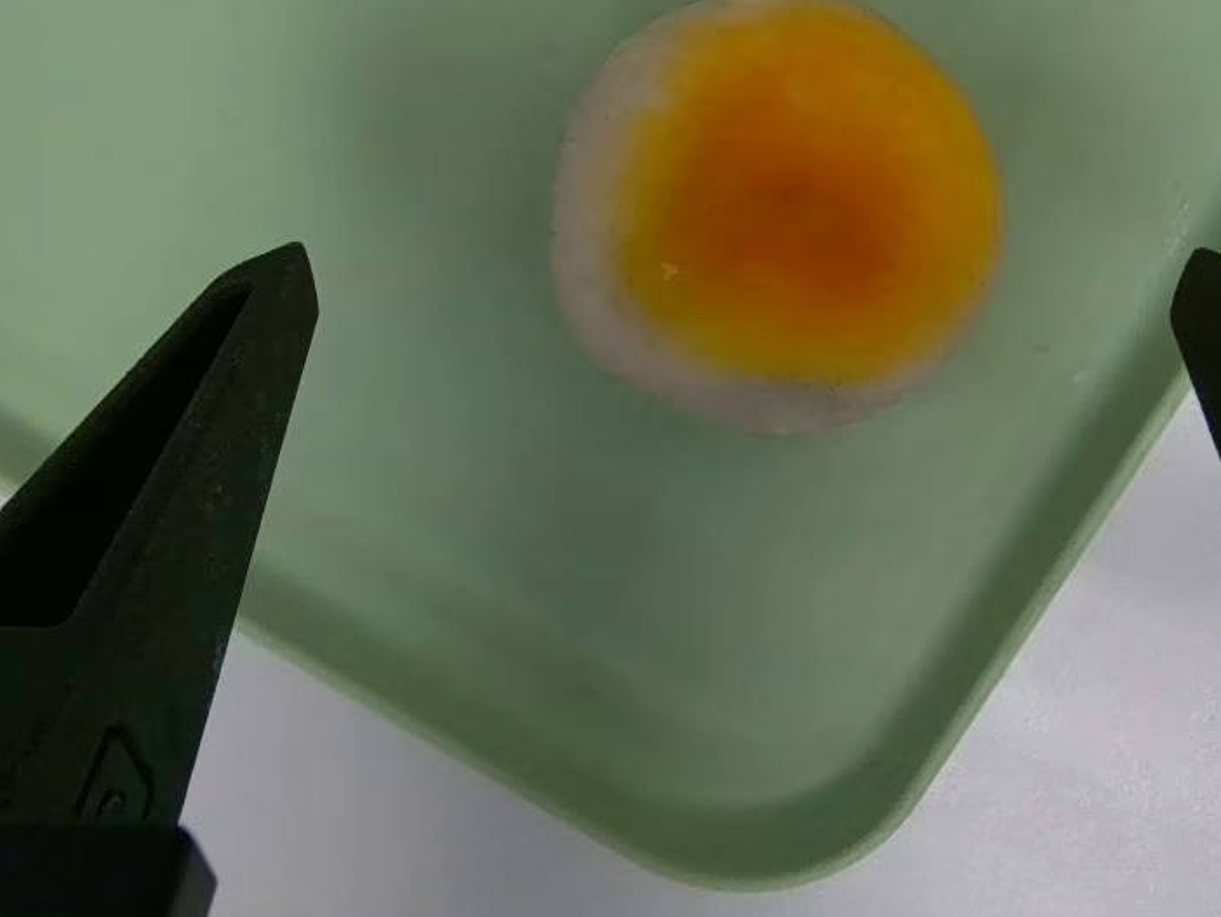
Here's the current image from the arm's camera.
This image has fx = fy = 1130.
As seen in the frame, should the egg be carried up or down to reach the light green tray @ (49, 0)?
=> up
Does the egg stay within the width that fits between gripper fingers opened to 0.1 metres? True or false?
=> true
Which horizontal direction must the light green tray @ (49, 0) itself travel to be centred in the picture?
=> right
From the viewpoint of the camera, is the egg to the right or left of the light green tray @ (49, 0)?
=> right
